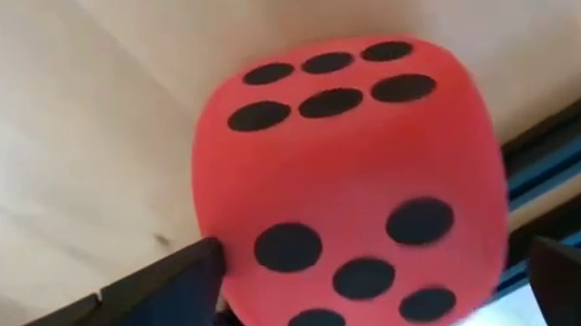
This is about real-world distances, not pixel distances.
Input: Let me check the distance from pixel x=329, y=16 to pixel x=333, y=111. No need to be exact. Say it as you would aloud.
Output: six centimetres
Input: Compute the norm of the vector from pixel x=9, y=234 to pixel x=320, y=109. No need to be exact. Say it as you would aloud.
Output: eighteen centimetres
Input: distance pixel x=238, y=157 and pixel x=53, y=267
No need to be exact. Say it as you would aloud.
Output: seventeen centimetres
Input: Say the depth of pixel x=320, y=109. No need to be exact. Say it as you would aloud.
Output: twelve centimetres
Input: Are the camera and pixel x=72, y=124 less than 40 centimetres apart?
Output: yes
